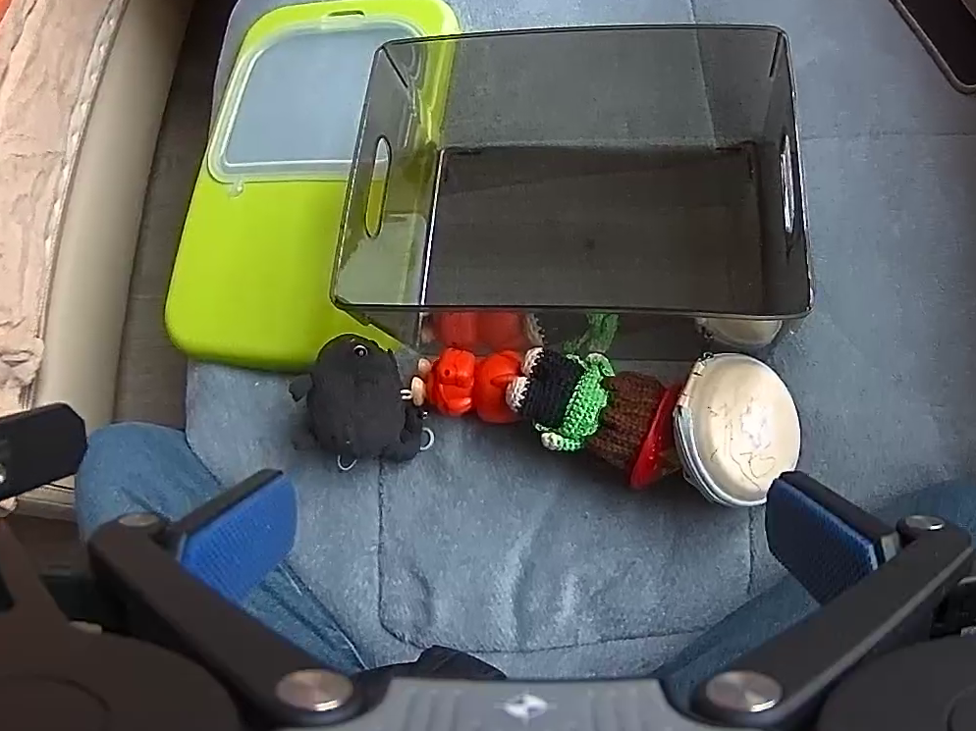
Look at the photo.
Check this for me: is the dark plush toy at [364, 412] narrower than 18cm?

yes

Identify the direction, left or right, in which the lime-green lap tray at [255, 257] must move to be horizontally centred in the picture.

right

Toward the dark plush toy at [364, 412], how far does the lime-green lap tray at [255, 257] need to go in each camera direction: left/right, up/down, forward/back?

right: 12cm / down: 12cm / back: 9cm

